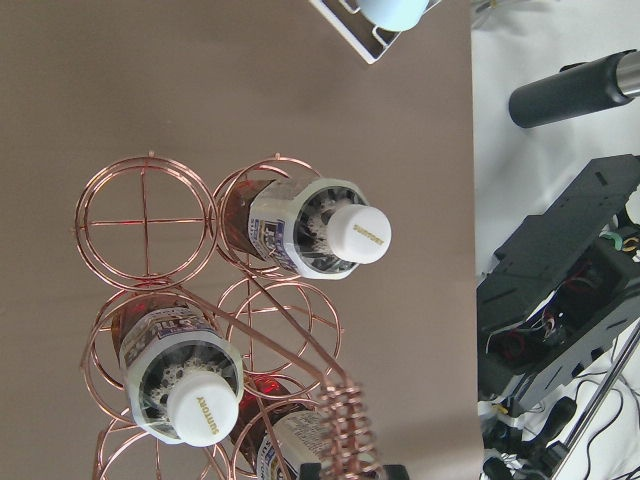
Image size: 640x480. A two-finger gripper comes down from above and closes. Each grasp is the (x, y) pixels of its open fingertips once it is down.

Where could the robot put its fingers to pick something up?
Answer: [[79, 177], [109, 197]]

